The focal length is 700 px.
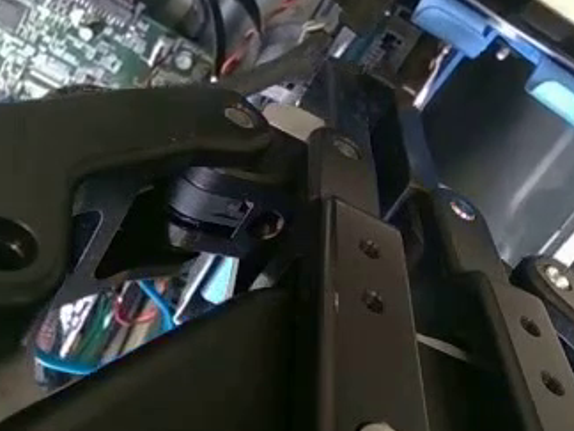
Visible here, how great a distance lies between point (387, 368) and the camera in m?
0.078

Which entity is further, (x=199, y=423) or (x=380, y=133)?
(x=380, y=133)

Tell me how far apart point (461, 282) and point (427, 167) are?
0.037 meters

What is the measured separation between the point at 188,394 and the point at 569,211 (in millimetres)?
126

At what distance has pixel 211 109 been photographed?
11.0cm

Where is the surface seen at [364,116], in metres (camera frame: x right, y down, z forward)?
(0.016, -0.020, 0.140)

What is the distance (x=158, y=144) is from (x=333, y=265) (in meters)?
0.029

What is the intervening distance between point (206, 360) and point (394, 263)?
0.098 ft

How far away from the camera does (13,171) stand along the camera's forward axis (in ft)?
0.264

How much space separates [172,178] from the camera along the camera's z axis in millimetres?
105

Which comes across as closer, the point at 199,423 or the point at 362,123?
the point at 199,423

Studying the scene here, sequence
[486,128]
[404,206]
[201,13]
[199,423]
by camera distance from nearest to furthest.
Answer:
[199,423]
[404,206]
[486,128]
[201,13]

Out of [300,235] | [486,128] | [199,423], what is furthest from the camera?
[486,128]

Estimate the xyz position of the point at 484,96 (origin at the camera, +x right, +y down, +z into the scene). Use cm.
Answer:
(7.2, -4.3, 24.8)

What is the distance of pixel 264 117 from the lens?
116 mm

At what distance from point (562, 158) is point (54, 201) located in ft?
0.482

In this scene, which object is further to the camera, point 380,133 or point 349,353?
point 380,133

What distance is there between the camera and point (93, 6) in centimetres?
28.7

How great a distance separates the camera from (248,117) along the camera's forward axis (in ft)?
0.372

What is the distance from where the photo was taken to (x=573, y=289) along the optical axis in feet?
0.379

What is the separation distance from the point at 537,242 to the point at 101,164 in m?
0.124

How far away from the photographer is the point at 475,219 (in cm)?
12.5

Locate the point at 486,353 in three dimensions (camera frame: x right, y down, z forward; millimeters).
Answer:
(26, 18, 92)
